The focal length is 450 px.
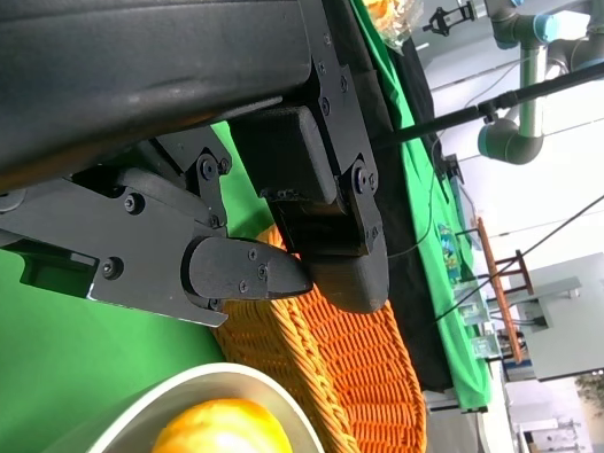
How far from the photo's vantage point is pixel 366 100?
2.757ft

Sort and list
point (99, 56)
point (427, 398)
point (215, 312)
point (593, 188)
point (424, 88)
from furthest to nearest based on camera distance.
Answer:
point (593, 188) > point (424, 88) > point (427, 398) > point (215, 312) > point (99, 56)

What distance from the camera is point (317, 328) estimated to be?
0.475 meters

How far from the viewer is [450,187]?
5.202ft

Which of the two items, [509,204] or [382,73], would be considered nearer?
[382,73]

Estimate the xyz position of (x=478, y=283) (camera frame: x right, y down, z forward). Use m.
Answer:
(0.408, 0.132, 1.025)

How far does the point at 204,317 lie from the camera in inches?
4.33

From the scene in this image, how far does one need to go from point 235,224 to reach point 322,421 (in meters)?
0.189

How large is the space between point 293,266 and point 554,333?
150.9cm

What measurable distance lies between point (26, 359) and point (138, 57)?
8.25 inches

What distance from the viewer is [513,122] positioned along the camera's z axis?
4.811ft

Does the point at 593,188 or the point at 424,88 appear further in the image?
the point at 593,188

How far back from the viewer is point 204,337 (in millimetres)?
337

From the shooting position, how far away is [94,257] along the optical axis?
0.084 metres

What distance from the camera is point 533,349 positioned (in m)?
1.378

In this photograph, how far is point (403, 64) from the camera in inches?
44.54

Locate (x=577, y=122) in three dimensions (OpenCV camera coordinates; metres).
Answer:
(1.179, -0.447, 1.839)

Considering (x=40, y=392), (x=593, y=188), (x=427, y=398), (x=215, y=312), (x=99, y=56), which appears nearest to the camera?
(x=99, y=56)

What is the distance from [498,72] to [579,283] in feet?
2.922

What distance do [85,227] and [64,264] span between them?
11 mm

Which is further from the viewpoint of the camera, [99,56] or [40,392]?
[40,392]

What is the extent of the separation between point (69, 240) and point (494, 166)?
2.136m

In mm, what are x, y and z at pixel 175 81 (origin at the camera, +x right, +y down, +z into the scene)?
(-19, -22, 67)
